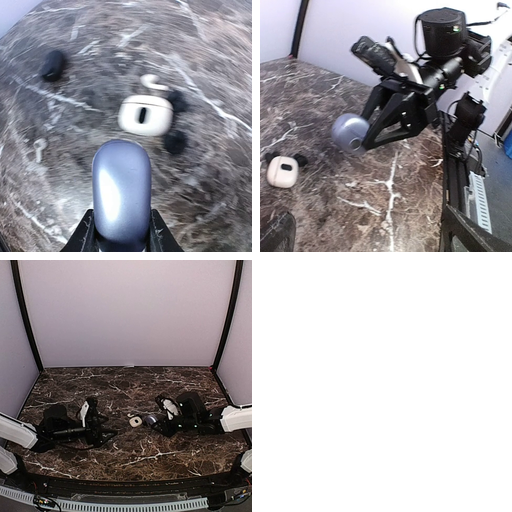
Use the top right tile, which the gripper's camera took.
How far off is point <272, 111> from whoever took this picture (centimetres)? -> 35.1 cm
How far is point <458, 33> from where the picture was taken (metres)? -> 0.216 m
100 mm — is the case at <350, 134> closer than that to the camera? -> nope
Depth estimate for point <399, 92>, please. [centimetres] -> 22.2 cm
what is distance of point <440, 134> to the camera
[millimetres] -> 547 mm
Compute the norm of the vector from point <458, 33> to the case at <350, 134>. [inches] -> 8.0 in
